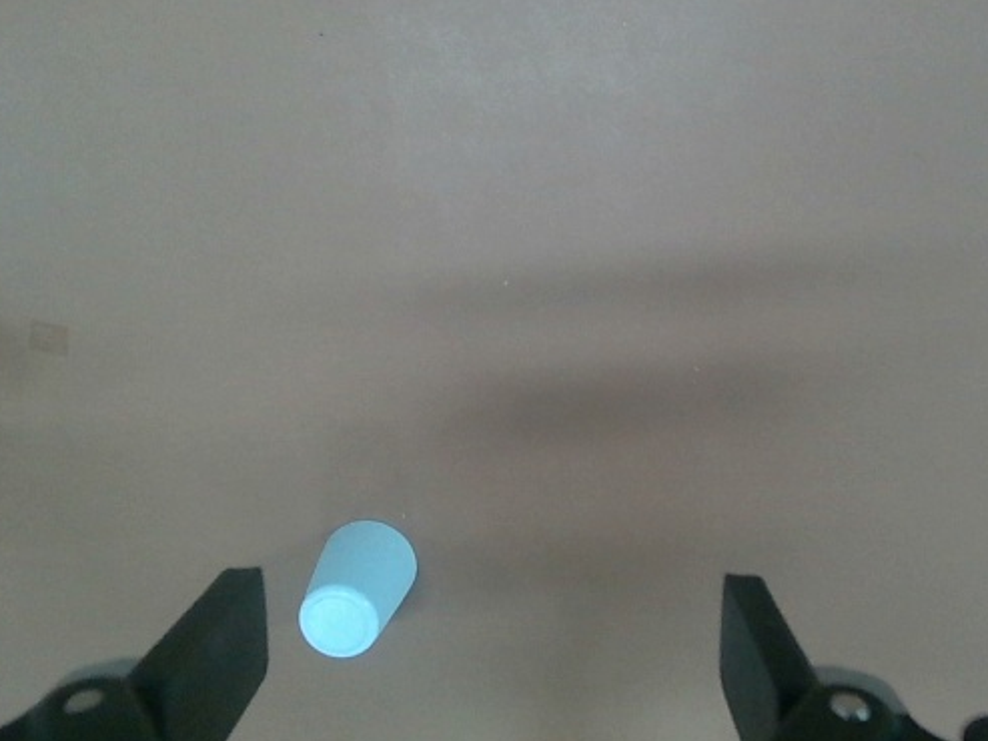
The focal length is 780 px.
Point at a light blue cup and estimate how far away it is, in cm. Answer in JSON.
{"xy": [367, 569], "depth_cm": 55.6}
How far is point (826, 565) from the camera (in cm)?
60.7
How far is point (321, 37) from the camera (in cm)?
53.8
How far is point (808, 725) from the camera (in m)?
0.10
